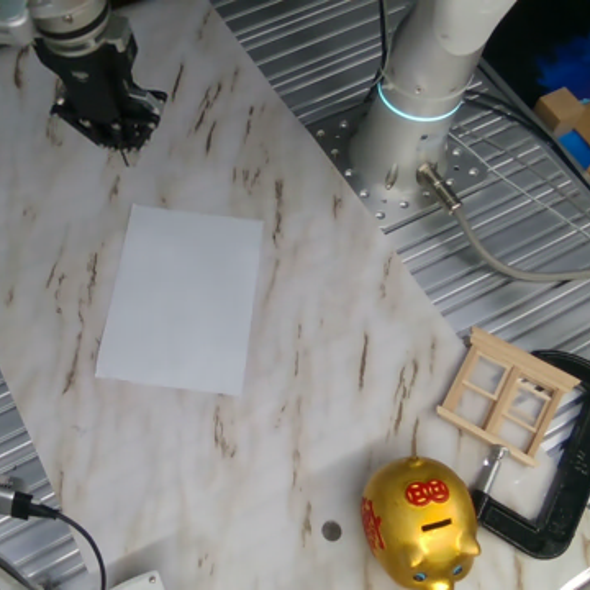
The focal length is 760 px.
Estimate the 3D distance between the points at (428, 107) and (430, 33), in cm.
12.6
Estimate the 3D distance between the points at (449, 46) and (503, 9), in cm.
7.4
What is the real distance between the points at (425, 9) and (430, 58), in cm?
6.9
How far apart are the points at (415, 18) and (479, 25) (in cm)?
8.1
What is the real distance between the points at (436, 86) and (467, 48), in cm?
6.8
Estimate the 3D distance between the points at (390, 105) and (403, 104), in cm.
2.5
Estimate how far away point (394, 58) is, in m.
1.030
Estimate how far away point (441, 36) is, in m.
0.941
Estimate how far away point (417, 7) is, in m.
0.950
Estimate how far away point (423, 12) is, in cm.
93.8
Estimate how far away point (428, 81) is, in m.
1.012
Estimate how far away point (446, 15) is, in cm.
89.9
